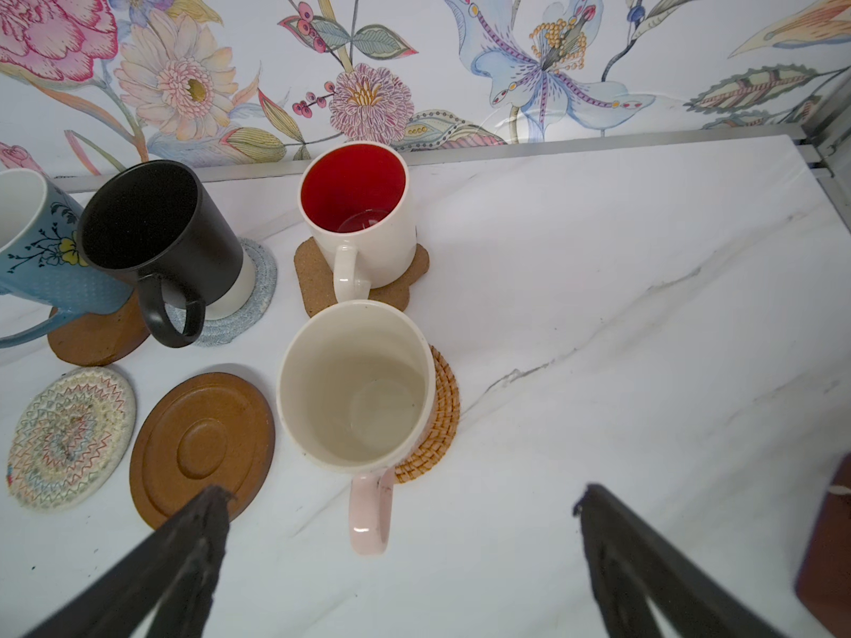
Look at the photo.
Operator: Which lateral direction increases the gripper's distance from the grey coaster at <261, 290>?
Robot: Right
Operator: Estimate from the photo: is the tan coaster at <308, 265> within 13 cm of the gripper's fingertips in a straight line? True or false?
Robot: False
